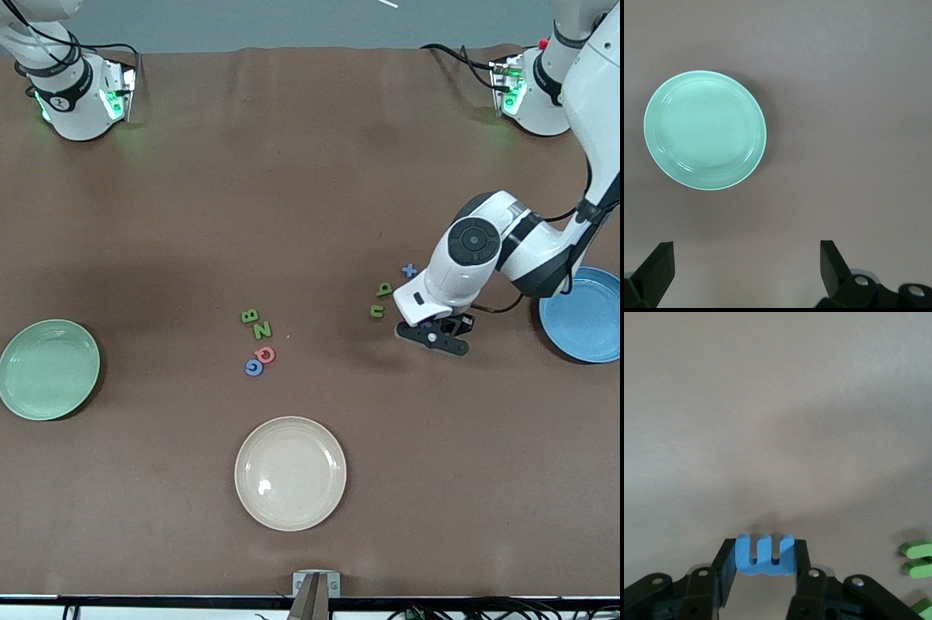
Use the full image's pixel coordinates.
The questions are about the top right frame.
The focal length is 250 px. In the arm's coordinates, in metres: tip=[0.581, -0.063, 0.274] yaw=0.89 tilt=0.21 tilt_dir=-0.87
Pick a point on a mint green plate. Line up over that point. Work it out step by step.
Mint green plate: at (705, 130)
Spot straight below the gripper: (761, 142)
Offset right in the image ≈ -0.096 m
Offset up in the image ≈ 0.015 m
Image right, in the arm's axes = (cos(yaw), sin(yaw)) = (cos(0.89), sin(0.89)) = (0.629, 0.777)
Image up, in the arm's axes = (-sin(yaw), cos(yaw)) = (-0.777, 0.629)
Move = offset right × image right + offset up × image up = -0.096 × (0.629, 0.777) + 0.015 × (-0.777, 0.629) = (-0.072, -0.065) m
Goal = tip + move = (0.581, -0.063) + (-0.072, -0.065) = (0.509, -0.128) m
Distance to move = √((-0.072)² + (-0.065)²) = 0.097 m
Lined up before the move (within 0.02 m)? 0.097 ≥ 0.02, so no
